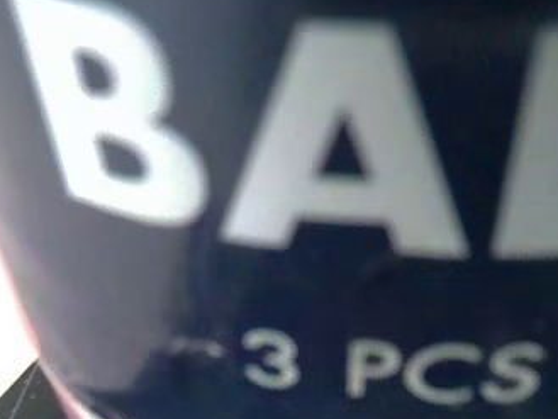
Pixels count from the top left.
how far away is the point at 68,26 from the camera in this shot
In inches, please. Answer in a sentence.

The point at 68,26 appears at a camera distance of 1.6 in.

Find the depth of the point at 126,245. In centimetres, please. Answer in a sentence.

The estimated depth of the point at 126,245 from the camera is 4.8 cm.

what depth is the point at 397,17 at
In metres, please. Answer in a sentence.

Measured from the camera, the point at 397,17 is 0.036 m away.

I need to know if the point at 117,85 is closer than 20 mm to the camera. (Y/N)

N

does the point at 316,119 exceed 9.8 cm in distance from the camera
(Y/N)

N

